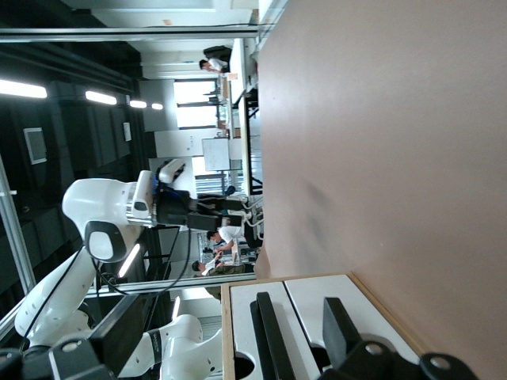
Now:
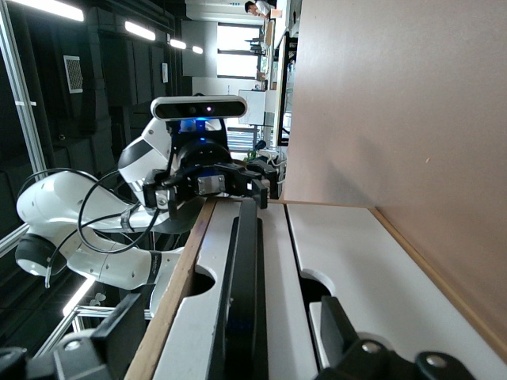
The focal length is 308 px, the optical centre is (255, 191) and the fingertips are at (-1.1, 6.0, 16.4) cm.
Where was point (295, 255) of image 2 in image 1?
[303, 329]
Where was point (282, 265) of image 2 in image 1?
[296, 341]
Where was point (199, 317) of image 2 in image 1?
out of view
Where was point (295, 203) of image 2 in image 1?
[290, 278]
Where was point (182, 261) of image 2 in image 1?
[226, 351]
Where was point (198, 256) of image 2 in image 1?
[234, 343]
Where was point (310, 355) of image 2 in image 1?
out of view
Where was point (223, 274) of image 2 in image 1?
[259, 356]
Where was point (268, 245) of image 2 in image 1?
[282, 323]
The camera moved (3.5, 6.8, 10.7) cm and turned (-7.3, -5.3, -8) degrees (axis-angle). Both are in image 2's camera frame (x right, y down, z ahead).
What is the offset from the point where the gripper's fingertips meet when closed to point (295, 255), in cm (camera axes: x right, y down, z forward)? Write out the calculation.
Match in image 1: (303, 329)
Lens distortion: small
Without the rotation = (303, 329) rotated by (7.3, 5.3, 8) degrees = (313, 293)
Parallax in y = 293 − 255 = 38 px
Pixels from centre = 293 − 191 = 102 px
Depth = (focal length × move down − pixels from centre × move ahead) ÷ parallax = (308 × 6.8 − 102 × 10.7) ÷ 38 = (2094.4 − 1091.4) ÷ 38 = 1003 ÷ 38 = 26.4 cm
Right of the camera = (x − centre x) × depth ÷ focal length = (295 − 255) × 26.4 ÷ 308 = 3.4 cm
Down from the camera = (y − centre y) × depth ÷ focal length = (255 − 191) × 26.4 ÷ 308 = 5.5 cm
From the fingertips = (right, down, depth) − fingertips = (3.4, 5.5, 26.4) − (-1.1, 6.0, 16.4) = (4.5, -0.5, 10.0) cm
Is that point where the fingertips would close? no
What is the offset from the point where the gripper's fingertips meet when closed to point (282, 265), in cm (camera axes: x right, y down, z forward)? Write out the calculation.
Match in image 1: (296, 341)
Lens distortion: small
Without the rotation = (296, 341) rotated by (7.3, 5.3, 8) degrees = (304, 303)
Parallax in y = 303 − 265 = 38 px
Pixels from centre = 303 − 191 = 112 px
Depth = (focal length × move down − pixels from centre × move ahead) ÷ parallax = (308 × 6.8 − 112 × 10.7) ÷ 38 = (2094.4 − 1198.4) ÷ 38 = 896 ÷ 38 = 23.6 cm
Right of the camera = (x − centre x) × depth ÷ focal length = (282 − 255) × 23.6 ÷ 308 = 2.1 cm
Down from the camera = (y − centre y) × depth ÷ focal length = (265 − 191) × 23.6 ÷ 308 = 5.7 cm
From the fingertips = (right, down, depth) − fingertips = (2.1, 5.7, 23.6) − (-1.1, 6.0, 16.4) = (3.2, -0.3, 7.2) cm
Is that point where the fingertips would close? no
